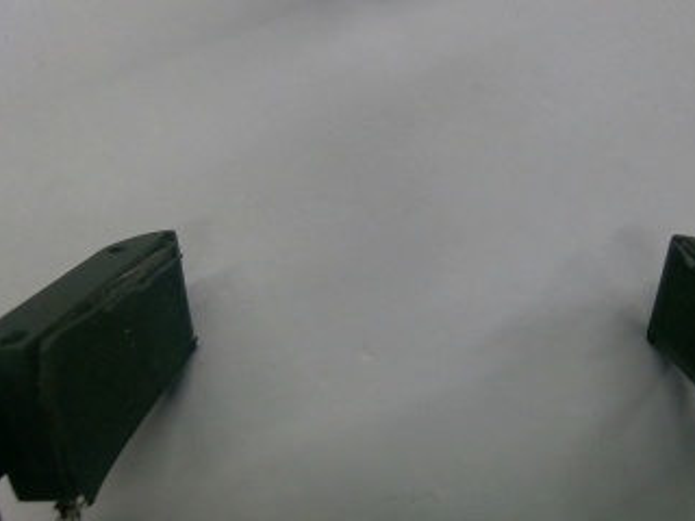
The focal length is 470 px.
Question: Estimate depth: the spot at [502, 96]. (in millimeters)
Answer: Roughly 117 mm

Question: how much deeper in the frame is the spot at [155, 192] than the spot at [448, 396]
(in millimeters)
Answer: Roughly 23 mm

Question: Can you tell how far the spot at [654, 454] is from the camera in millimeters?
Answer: Roughly 82 mm

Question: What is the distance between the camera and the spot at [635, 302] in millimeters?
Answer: Roughly 94 mm

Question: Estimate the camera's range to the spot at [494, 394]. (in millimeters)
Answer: Roughly 89 mm

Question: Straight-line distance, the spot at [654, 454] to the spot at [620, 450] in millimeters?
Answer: Roughly 6 mm

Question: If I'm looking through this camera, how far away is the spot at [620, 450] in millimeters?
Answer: Roughly 83 mm

